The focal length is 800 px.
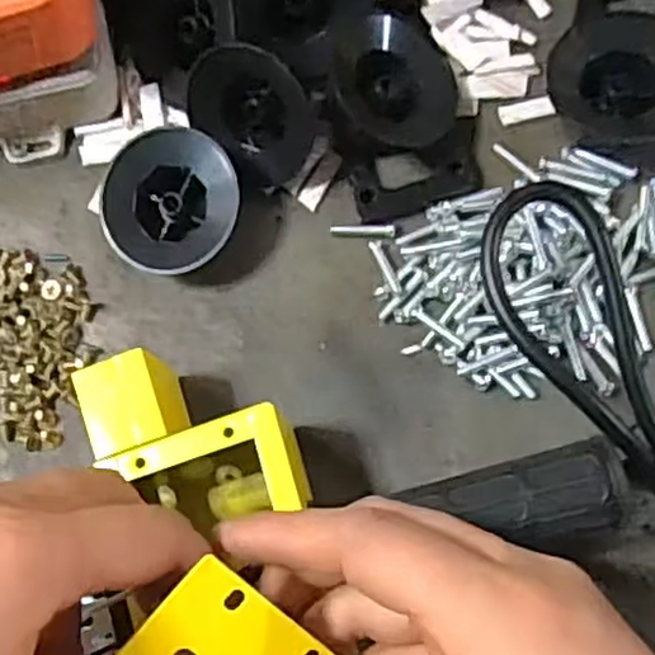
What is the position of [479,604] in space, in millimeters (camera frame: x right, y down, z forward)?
(33, 61, 172)

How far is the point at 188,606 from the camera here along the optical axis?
0.182 m

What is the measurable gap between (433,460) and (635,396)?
0.222 ft

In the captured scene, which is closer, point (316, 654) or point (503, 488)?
point (316, 654)

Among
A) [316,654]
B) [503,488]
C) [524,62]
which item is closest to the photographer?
[316,654]

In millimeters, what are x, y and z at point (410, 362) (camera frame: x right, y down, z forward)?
(28, 14, 293)

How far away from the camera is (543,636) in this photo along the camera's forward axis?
0.168m

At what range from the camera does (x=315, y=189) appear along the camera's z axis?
0.313 metres

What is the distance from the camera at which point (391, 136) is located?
29.9 centimetres

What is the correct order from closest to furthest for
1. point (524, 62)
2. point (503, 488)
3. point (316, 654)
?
1. point (316, 654)
2. point (503, 488)
3. point (524, 62)

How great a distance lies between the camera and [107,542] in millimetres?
172

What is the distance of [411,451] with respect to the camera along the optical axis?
285 mm

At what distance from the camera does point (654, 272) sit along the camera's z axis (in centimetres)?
29.9

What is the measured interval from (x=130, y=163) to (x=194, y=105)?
32 mm

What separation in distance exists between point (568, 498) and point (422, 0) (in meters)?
0.189

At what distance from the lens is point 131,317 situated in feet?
0.992

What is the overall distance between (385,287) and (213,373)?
6.8 centimetres

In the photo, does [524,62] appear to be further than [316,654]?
Yes

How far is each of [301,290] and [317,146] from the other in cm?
5.2

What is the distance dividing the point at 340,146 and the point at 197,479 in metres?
0.131

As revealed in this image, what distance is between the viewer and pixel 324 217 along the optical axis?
0.310m

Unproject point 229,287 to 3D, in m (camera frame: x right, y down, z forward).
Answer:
(-0.038, -0.013, 0.305)
